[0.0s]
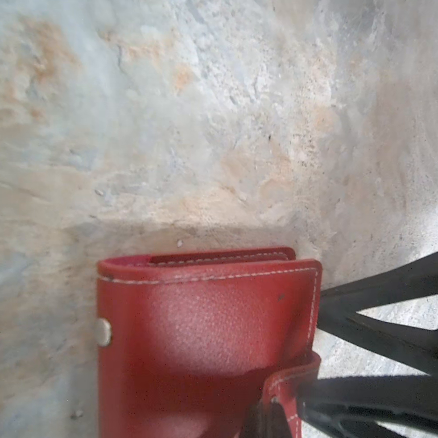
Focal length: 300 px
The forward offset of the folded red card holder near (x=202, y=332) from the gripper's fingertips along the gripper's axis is 0.007 metres.
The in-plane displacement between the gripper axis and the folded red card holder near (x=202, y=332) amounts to 0.017 metres to the left and 0.027 metres up.
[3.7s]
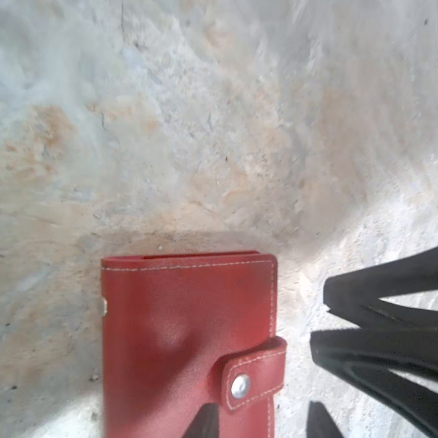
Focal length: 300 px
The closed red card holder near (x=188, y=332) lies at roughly 0.119 metres from the camera.
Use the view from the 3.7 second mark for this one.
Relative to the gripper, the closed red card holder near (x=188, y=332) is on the left.
